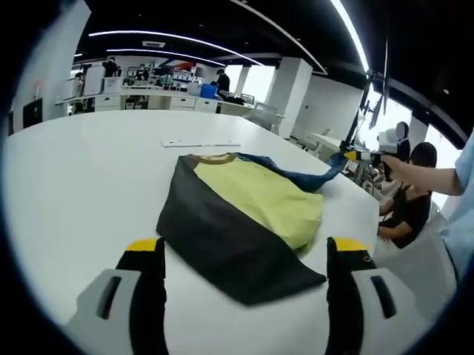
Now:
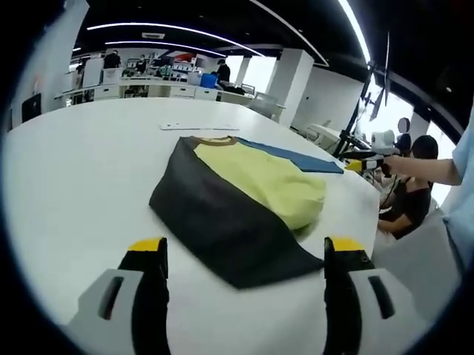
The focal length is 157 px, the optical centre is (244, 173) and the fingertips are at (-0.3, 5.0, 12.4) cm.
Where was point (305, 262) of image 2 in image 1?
[306, 278]
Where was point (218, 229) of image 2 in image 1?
[221, 249]
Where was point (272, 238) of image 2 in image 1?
[274, 256]
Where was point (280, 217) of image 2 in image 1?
[280, 236]
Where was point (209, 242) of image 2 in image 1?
[214, 262]
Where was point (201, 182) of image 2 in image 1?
[202, 203]
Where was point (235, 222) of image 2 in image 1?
[237, 242]
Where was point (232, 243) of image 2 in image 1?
[237, 263]
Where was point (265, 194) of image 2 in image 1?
[265, 213]
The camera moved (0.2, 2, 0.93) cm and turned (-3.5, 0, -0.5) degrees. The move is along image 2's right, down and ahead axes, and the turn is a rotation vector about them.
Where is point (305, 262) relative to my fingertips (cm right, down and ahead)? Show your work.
In image 1: (306, 278)
Lens distortion: too large to triangulate
Depth ≈ 16.5 cm
Right of the camera ≈ 7.8 cm
Down from the camera ≈ 11.3 cm
From the fingertips = (right, down, depth) - fingertips = (7.8, 11.3, 16.5) - (-0.3, 5.0, 12.4) = (8.1, 6.3, 4.1) cm
Is that point where the fingertips would close? no
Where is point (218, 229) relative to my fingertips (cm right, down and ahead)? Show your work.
In image 1: (221, 249)
Lens distortion: small
With the camera's turn undone = (221, 249) rotated by (3.5, 0, 0.5) degrees = (221, 237)
Disparity in y = 237 - 229 = 8 px, too small to triangulate
Depth ≈ 17.5 cm
Right of the camera ≈ -3.1 cm
Down from the camera ≈ 6.6 cm
From the fingertips = (right, down, depth) - fingertips = (-3.1, 6.6, 17.5) - (-0.3, 5.0, 12.4) = (-2.8, 1.6, 5.1) cm
Is that point where the fingertips would close? no
